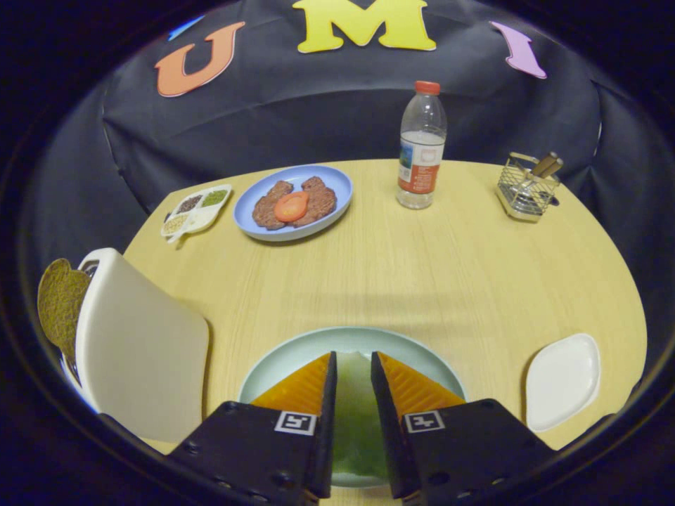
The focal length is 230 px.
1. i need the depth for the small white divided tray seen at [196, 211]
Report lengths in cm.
40.1
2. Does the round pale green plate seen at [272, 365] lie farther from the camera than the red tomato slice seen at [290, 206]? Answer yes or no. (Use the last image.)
No.
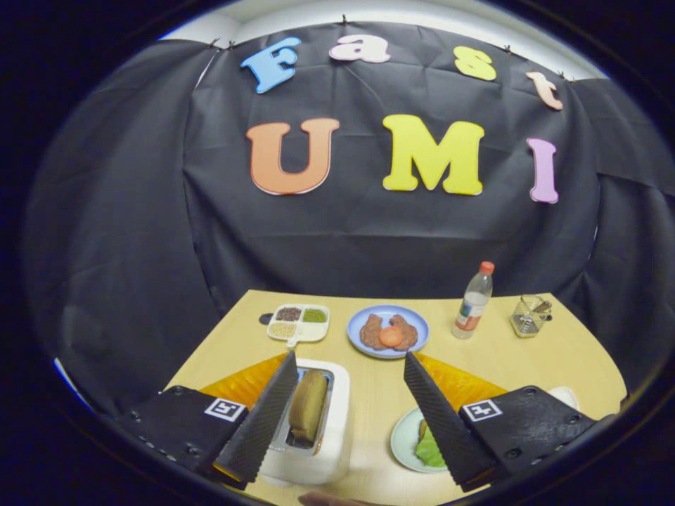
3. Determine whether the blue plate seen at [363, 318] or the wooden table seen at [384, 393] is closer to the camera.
wooden table
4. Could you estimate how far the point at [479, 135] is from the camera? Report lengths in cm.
57.7
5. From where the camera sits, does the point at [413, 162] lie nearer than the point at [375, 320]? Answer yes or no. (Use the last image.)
No.
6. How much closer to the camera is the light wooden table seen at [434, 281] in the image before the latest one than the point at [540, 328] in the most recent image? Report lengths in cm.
14.3
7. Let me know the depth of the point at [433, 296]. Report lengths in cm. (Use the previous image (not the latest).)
24.1
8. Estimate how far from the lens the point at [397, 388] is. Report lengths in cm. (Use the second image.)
36.5
